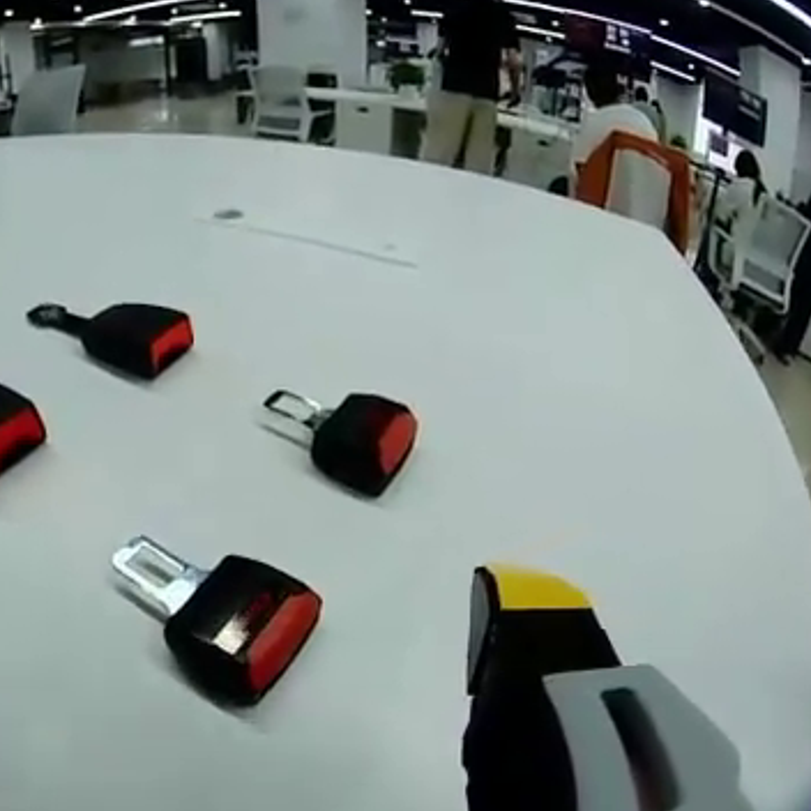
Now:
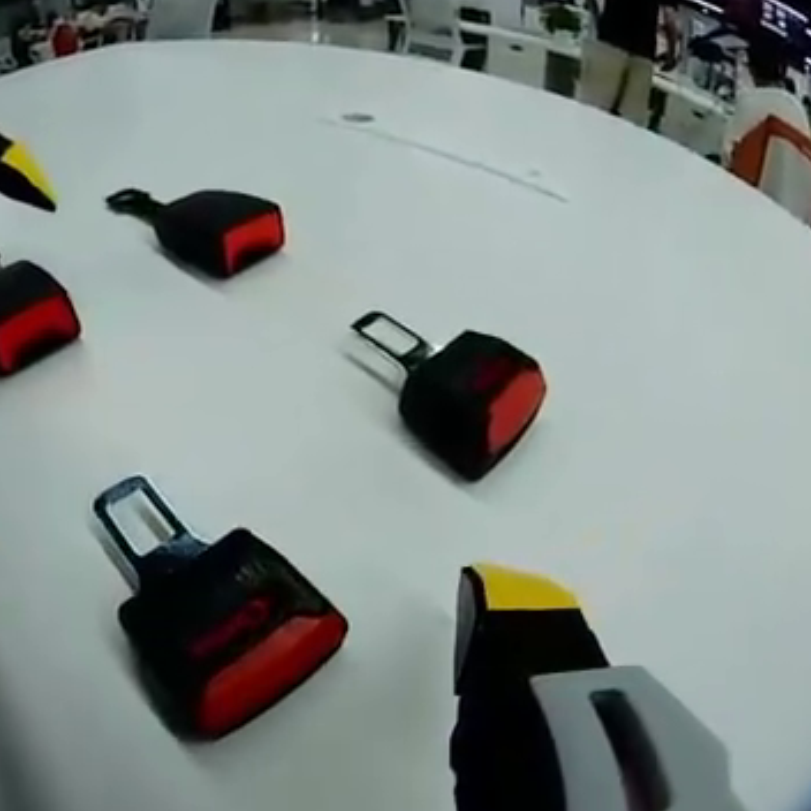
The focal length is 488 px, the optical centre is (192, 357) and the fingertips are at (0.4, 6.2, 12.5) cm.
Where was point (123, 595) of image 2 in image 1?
[159, 623]
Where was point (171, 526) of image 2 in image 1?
[179, 564]
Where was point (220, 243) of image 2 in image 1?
[147, 351]
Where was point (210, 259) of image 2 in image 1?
[139, 364]
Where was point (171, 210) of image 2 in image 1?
[94, 323]
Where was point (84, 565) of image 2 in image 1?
[119, 615]
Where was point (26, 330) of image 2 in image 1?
[5, 438]
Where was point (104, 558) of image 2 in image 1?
[132, 606]
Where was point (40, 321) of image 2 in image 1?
[15, 429]
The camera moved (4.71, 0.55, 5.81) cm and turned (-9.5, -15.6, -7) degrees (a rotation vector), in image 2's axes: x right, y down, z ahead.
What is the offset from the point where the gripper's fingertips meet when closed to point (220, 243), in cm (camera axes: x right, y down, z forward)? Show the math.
Match in image 1: (147, 351)
Lens distortion: small
With the camera's turn undone = (147, 351) rotated by (9.5, 15.6, 7) degrees = (288, 271)
Parallax in x = 288 - 220 = 68 px
Pixels from centre = 288 - 192 = 96 px
Depth = (focal length · move right - pixels from centre · move ahead) / parallax = (488 · 4.71 - 96 · 5.81) / 68 = (2298.48 - 557.76) / 68 = 1740.72 / 68 = 25.6 cm
Right of the camera ≈ 1.5 cm
Down from the camera ≈ -6.2 cm
From the fingertips = (right, down, depth) - fingertips = (1.5, -6.2, 25.6) - (0.4, 6.2, 12.5) = (1.1, -12.4, 13.1) cm
Between the fingers? no
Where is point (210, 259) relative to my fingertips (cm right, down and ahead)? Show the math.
Match in image 1: (139, 364)
Lens distortion: small
With the camera's turn undone = (139, 364) rotated by (9.5, 15.6, 7) degrees = (278, 284)
Parallax in x = 278 - 210 = 68 px
Pixels from centre = 278 - 192 = 86 px
Depth = (focal length · move right - pixels from centre · move ahead) / parallax = (488 · 4.71 - 86 · 5.81) / 68 = (2298.48 - 499.66) / 68 = 1798.82 / 68 = 26.5 cm
Right of the camera = (x - centre x) · depth / focal length = (210 - 192) · 26.5 / 488 = 1.0 cm
Down from the camera = (y - centre y) · depth / focal length = (259 - 357) · 26.5 / 488 = -5.3 cm
From the fingertips = (right, down, depth) - fingertips = (1.0, -5.3, 26.5) - (0.4, 6.2, 12.5) = (0.6, -11.5, 14.0) cm
Between the fingers? no
